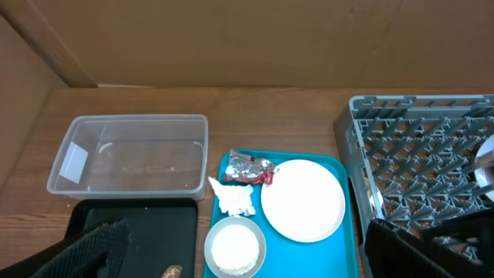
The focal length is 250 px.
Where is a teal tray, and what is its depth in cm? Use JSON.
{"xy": [323, 259], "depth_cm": 51.5}
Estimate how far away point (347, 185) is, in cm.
57.8
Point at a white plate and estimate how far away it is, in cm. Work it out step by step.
Position in the image: (302, 200)
Edge pixels: (273, 178), (337, 227)
Apparent span = √((337 − 273)² + (227 − 178)²) = 81 px
Physical span ≈ 17.3 cm
Distance from the camera = focal length × physical span ÷ apparent span = 250 × 17.3 ÷ 81 = 53.4 cm
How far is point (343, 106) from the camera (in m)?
0.712
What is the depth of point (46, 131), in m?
0.675
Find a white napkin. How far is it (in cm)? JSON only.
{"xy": [234, 194], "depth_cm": 55.7}
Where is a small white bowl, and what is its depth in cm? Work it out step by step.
Position in the image: (232, 220)
Edge pixels: (204, 247), (265, 247)
Apparent span = 265 − 204 = 61 px
Physical span ≈ 12.2 cm
Distance from the camera = focal length × physical span ÷ apparent span = 250 × 12.2 ÷ 61 = 50.0 cm
